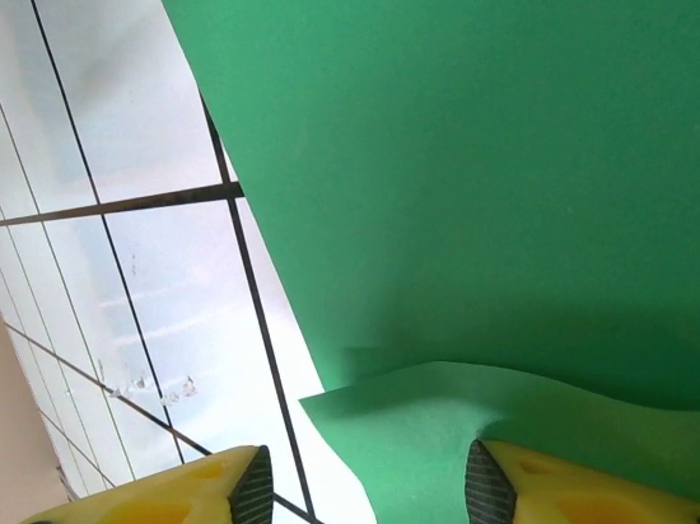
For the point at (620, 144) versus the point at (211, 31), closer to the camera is the point at (620, 144).
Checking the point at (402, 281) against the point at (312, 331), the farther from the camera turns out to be the point at (312, 331).
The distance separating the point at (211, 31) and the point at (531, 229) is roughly 3.3 in.
